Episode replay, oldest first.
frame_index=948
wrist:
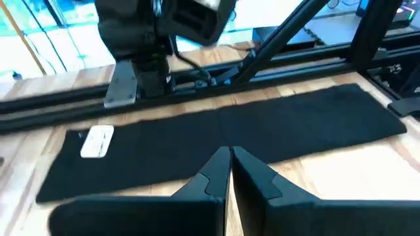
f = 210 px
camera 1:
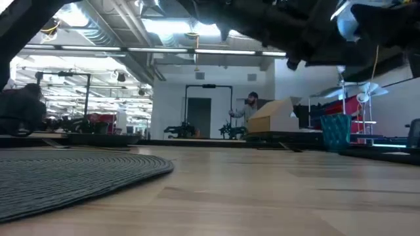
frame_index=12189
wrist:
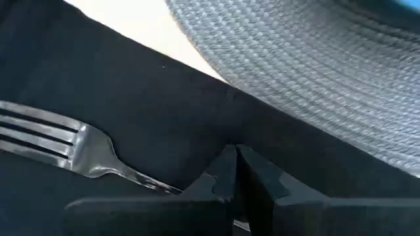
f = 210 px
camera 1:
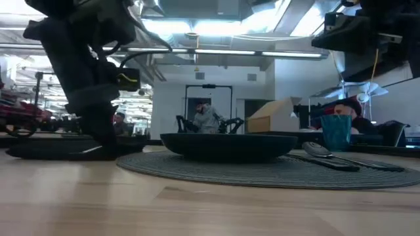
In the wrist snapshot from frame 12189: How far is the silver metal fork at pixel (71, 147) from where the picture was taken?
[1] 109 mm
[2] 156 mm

1

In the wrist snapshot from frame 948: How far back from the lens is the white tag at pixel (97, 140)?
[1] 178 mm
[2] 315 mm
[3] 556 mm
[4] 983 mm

2

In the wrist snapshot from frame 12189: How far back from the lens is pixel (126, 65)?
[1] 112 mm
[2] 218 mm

1

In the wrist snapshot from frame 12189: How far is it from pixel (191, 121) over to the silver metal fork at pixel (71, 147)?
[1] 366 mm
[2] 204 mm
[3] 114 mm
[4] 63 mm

4

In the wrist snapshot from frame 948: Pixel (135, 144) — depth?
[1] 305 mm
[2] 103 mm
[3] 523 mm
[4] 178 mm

1

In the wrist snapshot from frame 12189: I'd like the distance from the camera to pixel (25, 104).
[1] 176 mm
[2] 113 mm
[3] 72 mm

2

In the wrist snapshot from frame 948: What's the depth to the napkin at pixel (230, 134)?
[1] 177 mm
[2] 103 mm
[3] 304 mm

3

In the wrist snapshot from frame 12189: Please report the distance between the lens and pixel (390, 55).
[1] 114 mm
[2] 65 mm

1

